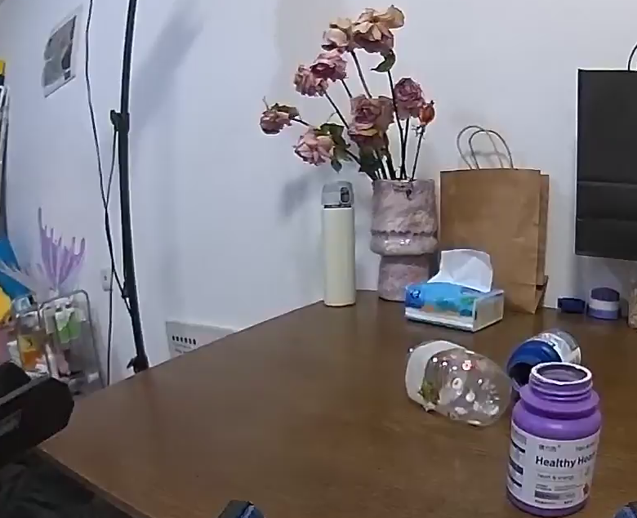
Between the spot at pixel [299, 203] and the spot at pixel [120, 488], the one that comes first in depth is the spot at pixel [120, 488].
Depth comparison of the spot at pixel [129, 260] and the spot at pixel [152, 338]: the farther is the spot at pixel [152, 338].
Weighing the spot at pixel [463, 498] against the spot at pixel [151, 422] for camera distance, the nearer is the spot at pixel [463, 498].
